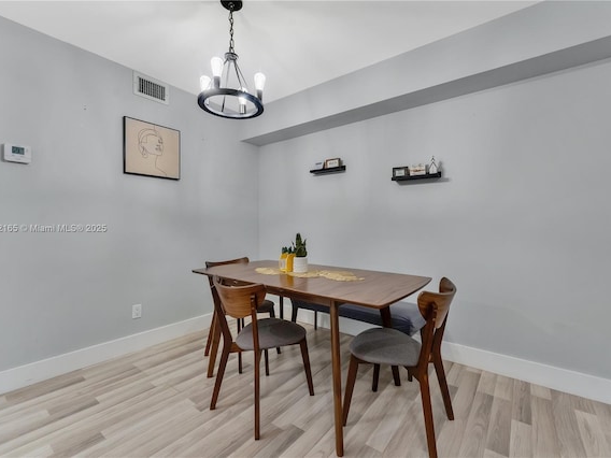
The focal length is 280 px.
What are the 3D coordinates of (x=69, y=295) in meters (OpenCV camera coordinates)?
(-1.86, 0.52, 2.29)

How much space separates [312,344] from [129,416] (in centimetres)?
149

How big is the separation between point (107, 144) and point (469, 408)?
3.37 m

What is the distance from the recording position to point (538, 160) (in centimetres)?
201

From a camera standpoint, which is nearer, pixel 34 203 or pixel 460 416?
pixel 460 416

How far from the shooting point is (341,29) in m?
2.10

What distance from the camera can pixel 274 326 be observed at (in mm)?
1871

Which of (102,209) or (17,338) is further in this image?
(102,209)

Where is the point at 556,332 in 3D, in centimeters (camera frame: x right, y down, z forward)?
(179, 74, 195)

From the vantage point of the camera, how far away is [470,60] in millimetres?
2049

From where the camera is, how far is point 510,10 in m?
1.88

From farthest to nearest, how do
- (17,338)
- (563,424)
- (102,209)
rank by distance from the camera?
(102,209) > (17,338) > (563,424)

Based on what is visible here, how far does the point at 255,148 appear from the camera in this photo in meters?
3.83

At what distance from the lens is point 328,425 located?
160cm

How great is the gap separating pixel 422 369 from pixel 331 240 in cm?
193

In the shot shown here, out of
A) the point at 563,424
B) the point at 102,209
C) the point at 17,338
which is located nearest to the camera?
the point at 563,424

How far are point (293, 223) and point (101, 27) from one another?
7.85ft

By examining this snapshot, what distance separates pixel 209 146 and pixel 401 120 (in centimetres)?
211

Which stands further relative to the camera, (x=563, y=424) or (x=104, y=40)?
(x=104, y=40)

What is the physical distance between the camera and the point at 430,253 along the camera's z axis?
2.49m

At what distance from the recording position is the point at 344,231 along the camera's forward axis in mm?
3061

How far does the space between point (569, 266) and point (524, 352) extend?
71 cm

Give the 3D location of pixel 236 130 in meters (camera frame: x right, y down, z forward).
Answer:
(-0.86, -1.23, 3.56)
